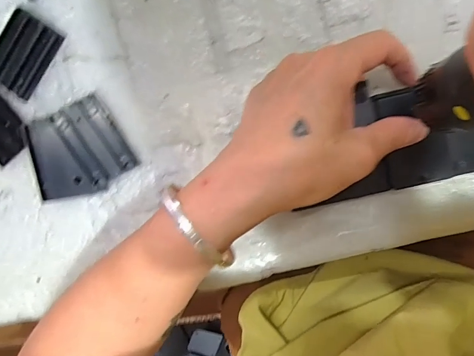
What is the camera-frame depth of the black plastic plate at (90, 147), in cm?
24.8
